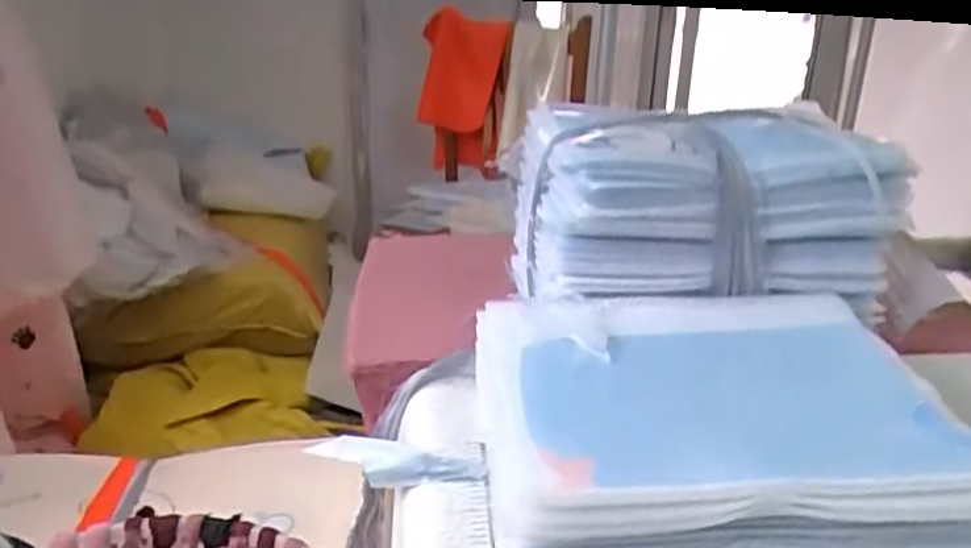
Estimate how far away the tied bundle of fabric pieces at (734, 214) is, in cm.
55.3
